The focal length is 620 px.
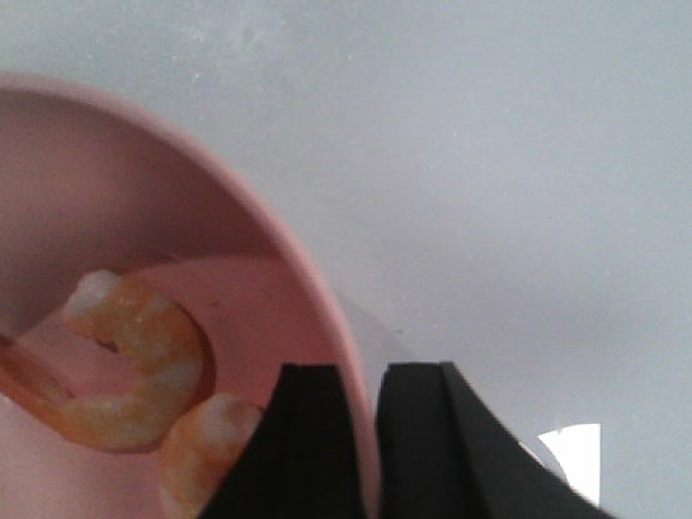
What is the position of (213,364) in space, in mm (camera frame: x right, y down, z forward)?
(-33, 26, 158)

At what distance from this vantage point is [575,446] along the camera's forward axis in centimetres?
16.1

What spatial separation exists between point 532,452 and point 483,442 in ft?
0.289

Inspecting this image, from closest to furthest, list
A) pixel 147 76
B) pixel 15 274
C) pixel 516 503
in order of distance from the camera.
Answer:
pixel 516 503
pixel 15 274
pixel 147 76

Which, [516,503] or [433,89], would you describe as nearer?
[516,503]

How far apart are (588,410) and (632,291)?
0.033 metres

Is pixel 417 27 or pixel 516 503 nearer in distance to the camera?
pixel 516 503

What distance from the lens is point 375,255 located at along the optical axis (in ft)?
0.541

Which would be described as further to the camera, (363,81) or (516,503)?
(363,81)

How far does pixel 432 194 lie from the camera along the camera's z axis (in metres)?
0.163

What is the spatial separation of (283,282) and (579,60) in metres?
0.095

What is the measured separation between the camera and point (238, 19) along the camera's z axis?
0.167m

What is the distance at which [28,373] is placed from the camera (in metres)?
0.159

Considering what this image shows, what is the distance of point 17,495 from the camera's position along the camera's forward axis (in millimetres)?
157

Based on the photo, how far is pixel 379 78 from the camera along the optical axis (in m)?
0.164

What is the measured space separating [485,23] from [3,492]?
0.168 metres

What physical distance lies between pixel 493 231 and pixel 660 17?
0.225ft

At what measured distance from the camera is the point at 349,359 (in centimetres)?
15.9

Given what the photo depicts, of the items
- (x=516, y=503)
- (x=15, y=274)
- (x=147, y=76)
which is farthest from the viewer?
(x=147, y=76)

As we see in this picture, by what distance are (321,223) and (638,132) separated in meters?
0.084

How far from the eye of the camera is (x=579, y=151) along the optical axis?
0.160 meters

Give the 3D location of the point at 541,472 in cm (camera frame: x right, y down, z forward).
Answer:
(2.4, 2.6, 7.7)

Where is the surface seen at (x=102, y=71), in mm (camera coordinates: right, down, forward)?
(-66, -51, 170)
